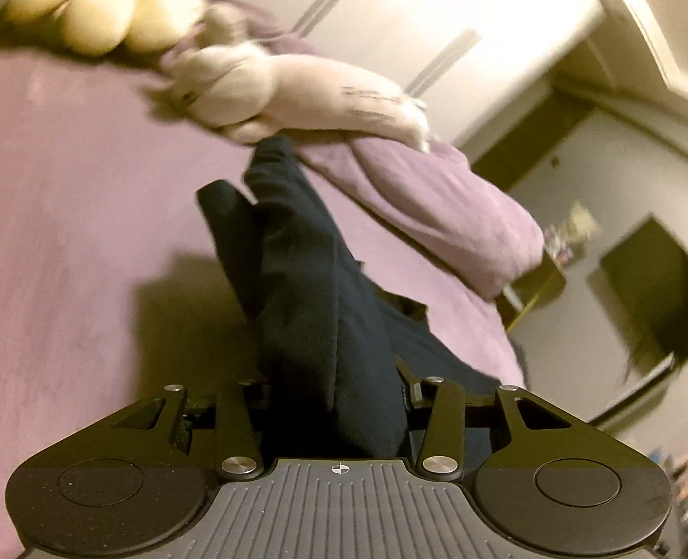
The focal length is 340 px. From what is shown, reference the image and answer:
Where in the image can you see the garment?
(301, 278)

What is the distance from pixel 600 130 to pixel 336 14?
8.074 feet

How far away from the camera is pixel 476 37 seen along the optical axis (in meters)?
1.642

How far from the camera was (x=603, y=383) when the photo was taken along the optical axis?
1436mm

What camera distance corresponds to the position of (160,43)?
456 millimetres

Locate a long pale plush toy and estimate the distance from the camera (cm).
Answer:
(292,97), 55.3 cm

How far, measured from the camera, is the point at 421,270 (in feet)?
2.290

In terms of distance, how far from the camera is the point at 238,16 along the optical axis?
16.10 inches

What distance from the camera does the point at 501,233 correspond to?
788mm

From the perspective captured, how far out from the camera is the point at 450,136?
6.882 ft

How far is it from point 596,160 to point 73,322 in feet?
10.530

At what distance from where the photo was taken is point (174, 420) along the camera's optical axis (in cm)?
7.3

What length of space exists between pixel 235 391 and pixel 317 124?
631 mm

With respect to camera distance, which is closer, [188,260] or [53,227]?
[53,227]

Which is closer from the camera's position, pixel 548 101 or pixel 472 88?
pixel 472 88

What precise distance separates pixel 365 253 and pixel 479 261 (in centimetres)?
36.6

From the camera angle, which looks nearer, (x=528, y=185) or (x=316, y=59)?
(x=316, y=59)

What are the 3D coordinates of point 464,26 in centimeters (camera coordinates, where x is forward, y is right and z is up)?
(160.4, 76.5, 158.8)

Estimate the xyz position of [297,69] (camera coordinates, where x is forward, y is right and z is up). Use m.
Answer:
(0.526, -0.081, 0.378)
